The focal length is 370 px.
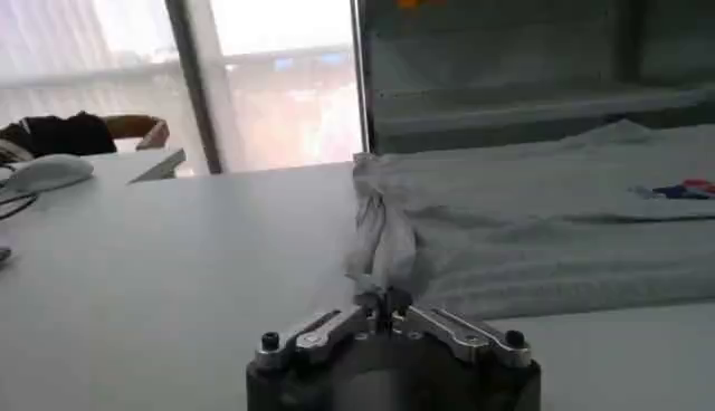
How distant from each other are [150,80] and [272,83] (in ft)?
1.778

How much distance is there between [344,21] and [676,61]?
110.2 cm

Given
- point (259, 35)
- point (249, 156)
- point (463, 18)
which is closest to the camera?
point (463, 18)

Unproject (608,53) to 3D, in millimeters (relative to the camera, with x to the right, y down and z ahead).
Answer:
(896, -564, 1310)

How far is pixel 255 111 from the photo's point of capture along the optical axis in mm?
1609

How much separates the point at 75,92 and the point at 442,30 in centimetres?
159.1

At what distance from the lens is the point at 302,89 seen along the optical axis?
1559mm

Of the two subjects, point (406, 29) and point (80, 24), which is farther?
point (80, 24)

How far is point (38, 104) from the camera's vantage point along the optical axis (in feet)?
5.392

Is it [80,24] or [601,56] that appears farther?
[80,24]

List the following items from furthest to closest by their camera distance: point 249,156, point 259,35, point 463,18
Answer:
point 249,156
point 259,35
point 463,18

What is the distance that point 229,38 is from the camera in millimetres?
1485

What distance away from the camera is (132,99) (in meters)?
1.628

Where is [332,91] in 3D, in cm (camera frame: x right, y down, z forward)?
(-11.1, -50.3, 155.6)

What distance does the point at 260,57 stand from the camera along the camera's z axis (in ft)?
4.955

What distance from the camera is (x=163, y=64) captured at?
1.557 m

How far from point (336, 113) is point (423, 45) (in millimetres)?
472

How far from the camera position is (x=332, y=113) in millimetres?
1597

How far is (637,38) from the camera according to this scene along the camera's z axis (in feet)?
4.084

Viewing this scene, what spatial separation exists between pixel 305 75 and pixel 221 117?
0.425m

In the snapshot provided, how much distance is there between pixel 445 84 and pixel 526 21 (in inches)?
13.58

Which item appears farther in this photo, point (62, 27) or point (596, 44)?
point (62, 27)

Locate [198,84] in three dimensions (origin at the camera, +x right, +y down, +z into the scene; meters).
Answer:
(-0.682, -0.535, 1.559)
